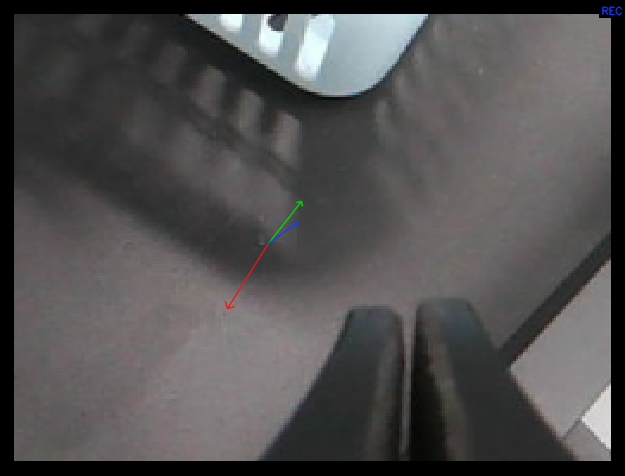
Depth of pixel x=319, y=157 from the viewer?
37.5 cm from the camera.

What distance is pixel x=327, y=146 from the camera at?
Pixel x=327, y=146 sits about 37.7 cm away.

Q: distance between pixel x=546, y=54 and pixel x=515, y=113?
About 3.4 cm apart.

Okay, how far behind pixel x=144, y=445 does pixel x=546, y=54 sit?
8.9 cm behind.

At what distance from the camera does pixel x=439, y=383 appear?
It's 9.8 cm away.

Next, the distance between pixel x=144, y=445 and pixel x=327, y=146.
~12.1 cm

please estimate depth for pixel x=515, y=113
The camera is 39.9 cm from pixel x=515, y=113.

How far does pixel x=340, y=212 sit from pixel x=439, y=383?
Roughly 27.0 cm in a straight line.

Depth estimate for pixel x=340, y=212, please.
36.7 cm from the camera.

